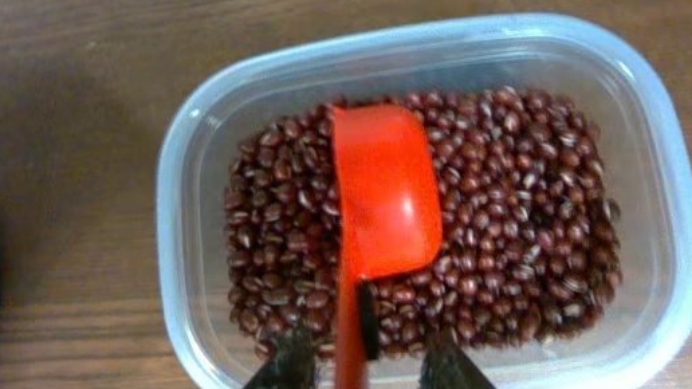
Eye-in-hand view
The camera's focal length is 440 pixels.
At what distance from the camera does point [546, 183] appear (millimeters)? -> about 152 millimeters
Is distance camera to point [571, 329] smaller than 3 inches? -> no
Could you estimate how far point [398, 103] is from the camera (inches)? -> about 6.2 inches
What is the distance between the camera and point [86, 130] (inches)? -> about 9.3 inches
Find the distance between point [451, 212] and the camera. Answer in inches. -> about 6.1 inches
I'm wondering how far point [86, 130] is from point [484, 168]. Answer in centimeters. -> about 20.5 centimeters
